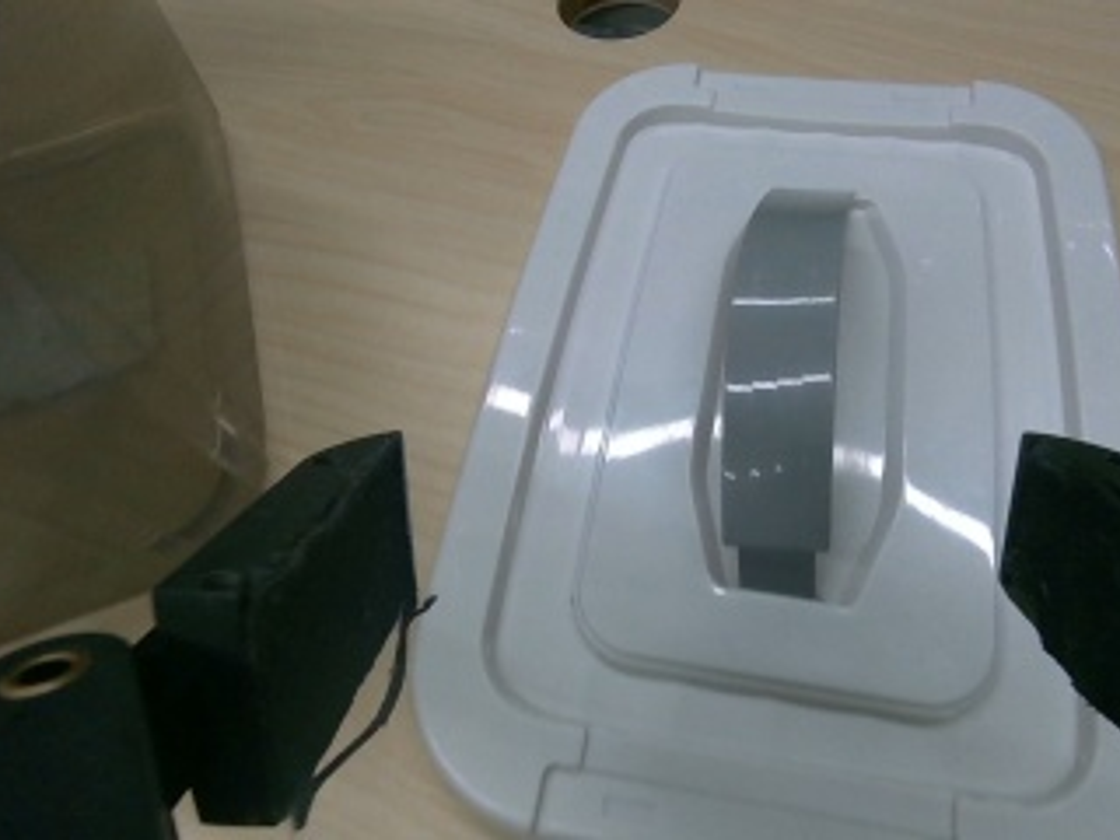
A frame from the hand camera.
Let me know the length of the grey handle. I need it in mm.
97
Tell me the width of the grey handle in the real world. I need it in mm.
25
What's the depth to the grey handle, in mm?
168
